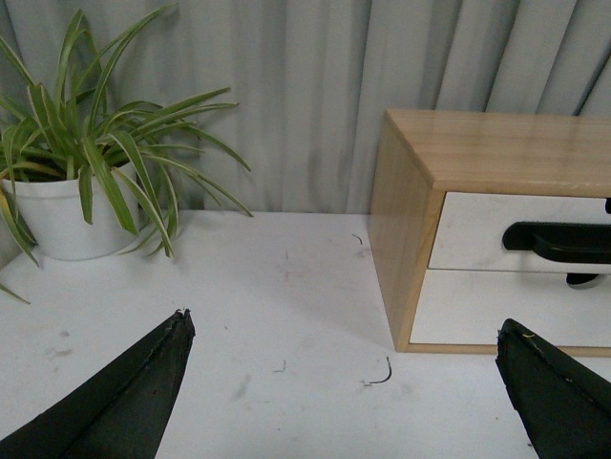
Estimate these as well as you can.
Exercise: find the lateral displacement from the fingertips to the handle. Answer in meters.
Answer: Right 0.219 m
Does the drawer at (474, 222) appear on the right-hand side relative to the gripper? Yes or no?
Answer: Yes
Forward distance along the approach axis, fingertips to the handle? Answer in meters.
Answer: Approximately 0.202 m
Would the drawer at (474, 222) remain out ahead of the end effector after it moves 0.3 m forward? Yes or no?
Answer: No
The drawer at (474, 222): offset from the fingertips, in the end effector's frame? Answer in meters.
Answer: Right 0.140 m; down 0.088 m; forward 0.218 m
